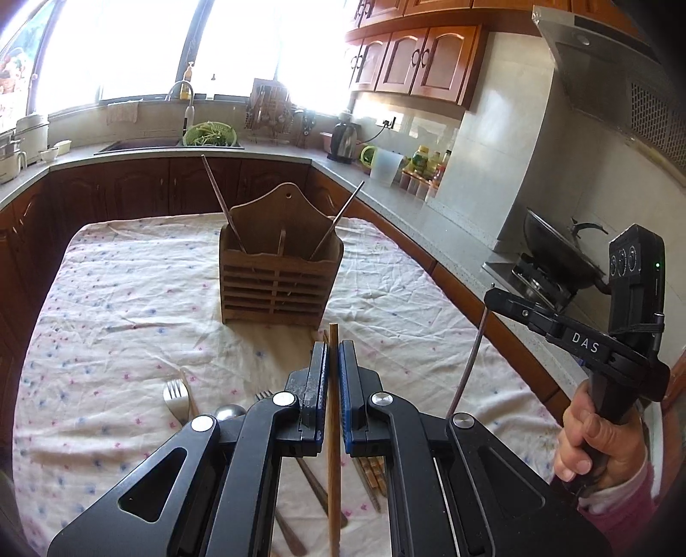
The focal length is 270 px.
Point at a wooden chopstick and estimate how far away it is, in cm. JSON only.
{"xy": [333, 428], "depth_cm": 10.7}
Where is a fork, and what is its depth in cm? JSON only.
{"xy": [176, 396], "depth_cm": 22.7}
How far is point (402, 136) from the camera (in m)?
1.405
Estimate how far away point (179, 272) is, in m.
0.398
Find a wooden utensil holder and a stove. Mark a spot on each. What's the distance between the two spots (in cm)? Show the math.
Wooden utensil holder: at (279, 274), depth ≈ 31.5 cm
Stove: at (533, 282), depth ≈ 59.6 cm
Offset across the image ≈ 64.7 cm
Depth offset = 59.6 − 31.5 = 28.1 cm
Total distance = √(offset across the image² + depth offset²) = √(64.7² + 28.1²) = 70.5 cm
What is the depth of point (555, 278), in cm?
55.1
